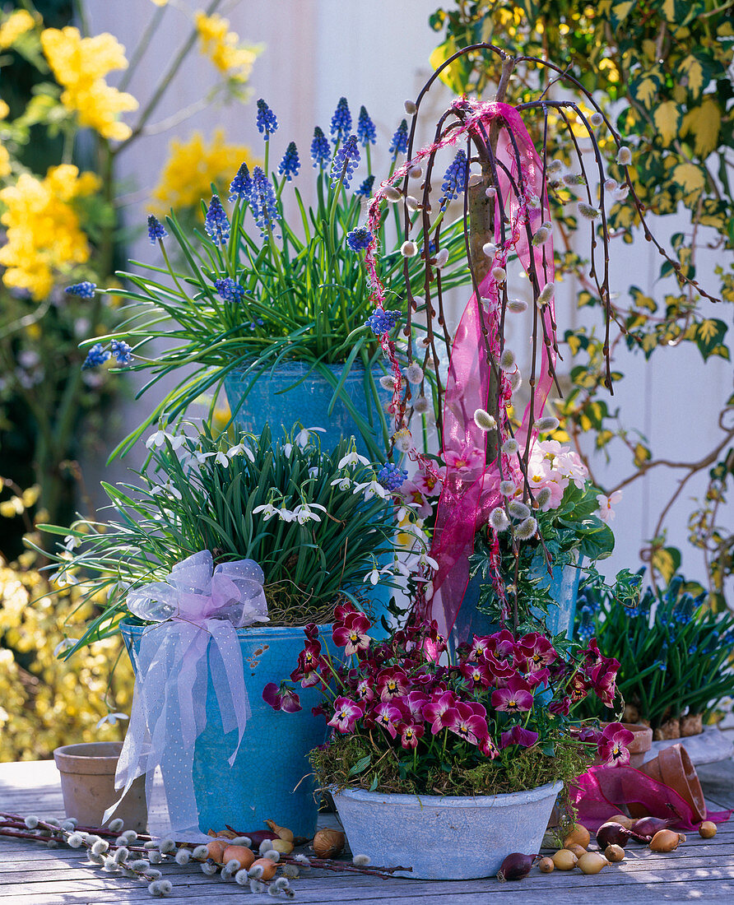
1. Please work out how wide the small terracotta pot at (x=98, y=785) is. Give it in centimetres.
7.5 cm.
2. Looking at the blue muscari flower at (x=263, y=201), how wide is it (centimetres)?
2.3 cm.
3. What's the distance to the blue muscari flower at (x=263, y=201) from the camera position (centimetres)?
133.9 cm.
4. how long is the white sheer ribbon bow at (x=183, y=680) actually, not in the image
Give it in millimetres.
217 mm.
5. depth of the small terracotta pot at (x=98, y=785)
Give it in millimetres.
1242 mm.
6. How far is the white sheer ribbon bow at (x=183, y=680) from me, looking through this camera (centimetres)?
114.6 cm.
